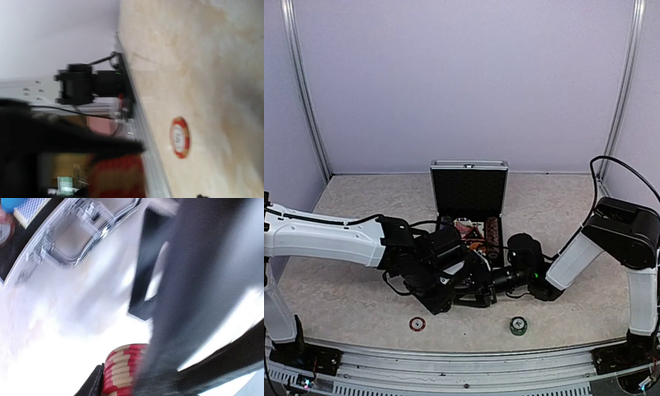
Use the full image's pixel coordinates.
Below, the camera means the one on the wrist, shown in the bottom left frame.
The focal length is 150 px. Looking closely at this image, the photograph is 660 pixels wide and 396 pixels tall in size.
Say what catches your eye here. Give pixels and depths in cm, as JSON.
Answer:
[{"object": "blue deck", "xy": [24, 204], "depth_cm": 8.7}]

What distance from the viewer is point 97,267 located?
130mm

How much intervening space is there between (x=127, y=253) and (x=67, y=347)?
0.12m

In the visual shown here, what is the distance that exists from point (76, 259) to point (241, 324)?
0.21m

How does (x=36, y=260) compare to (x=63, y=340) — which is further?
(x=63, y=340)

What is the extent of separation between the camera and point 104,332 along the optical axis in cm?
14.4

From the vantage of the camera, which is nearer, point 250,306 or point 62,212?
point 62,212

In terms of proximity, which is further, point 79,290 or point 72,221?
point 79,290

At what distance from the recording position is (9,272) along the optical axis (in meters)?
0.09

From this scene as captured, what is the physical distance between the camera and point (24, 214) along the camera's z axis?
9.0cm

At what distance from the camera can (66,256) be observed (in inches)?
4.46

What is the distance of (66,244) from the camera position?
122 mm

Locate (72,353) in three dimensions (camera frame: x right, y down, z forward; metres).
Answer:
(-0.068, 0.063, 0.149)

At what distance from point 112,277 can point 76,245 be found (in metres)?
0.04

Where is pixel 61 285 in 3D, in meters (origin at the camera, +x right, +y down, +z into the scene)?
(-0.070, -0.012, 0.132)

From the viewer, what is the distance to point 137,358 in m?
0.07

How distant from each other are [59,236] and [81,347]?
117mm

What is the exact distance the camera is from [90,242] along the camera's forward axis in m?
0.12
